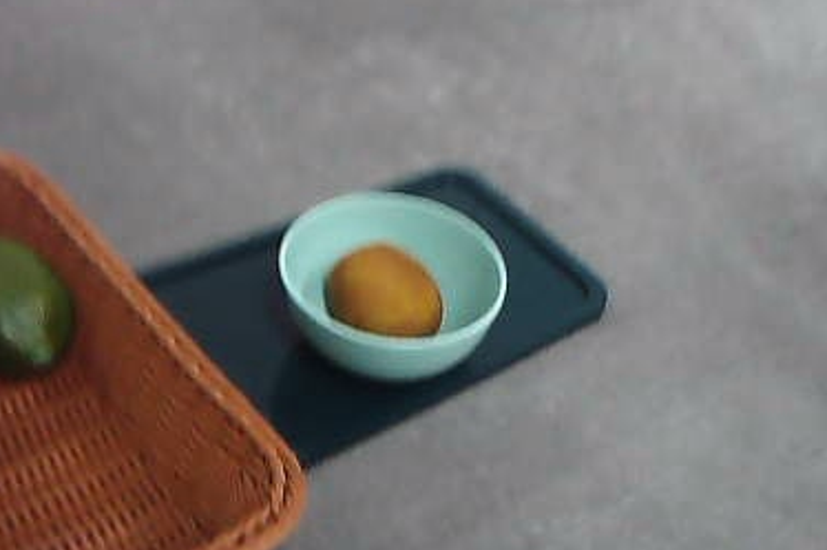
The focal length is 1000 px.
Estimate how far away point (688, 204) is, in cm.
72.1
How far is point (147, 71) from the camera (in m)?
0.714
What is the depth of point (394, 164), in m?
0.691
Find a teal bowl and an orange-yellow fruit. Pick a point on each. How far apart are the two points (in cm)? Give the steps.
Teal bowl: at (463, 259), depth ~ 57.0 cm
Orange-yellow fruit: at (383, 292), depth ~ 52.9 cm
Gap across the image ~ 4.6 cm
Depth gap = 57.0 - 52.9 = 4.1 cm
Total distance = sqrt(gap across the image**2 + depth gap**2) = sqrt(4.6**2 + 4.1**2) = 6.2 cm
